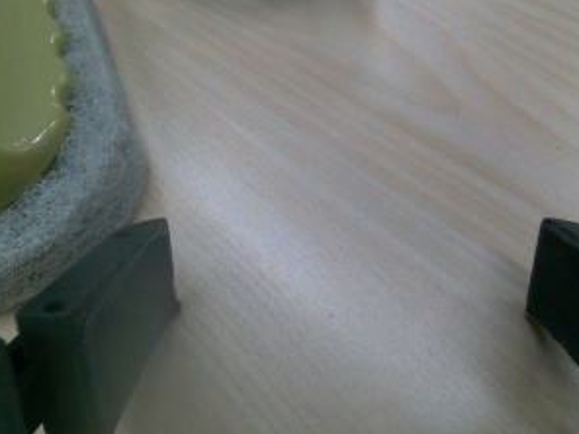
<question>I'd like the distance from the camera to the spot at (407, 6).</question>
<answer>0.149 metres</answer>
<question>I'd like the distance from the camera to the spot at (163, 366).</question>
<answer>0.095 metres</answer>
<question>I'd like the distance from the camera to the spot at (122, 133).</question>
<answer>0.104 metres</answer>
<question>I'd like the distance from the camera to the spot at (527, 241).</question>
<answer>0.105 metres</answer>
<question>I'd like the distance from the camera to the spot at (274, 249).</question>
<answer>0.107 metres</answer>
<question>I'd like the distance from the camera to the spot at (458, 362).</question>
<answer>0.092 metres</answer>
